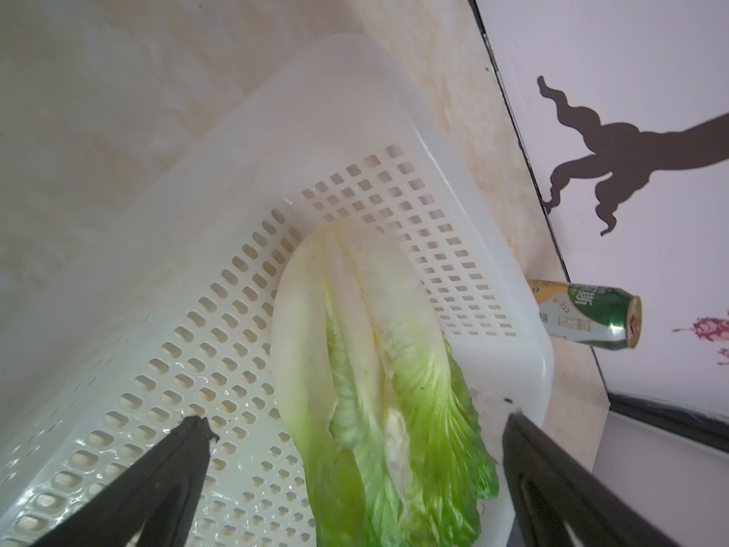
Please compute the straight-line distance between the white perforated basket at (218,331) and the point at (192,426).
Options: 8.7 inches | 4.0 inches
4.0 inches
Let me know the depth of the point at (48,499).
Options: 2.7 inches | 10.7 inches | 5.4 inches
5.4 inches
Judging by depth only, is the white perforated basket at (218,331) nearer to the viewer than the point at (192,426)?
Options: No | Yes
No
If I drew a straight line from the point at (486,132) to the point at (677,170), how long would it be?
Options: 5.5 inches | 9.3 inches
9.3 inches
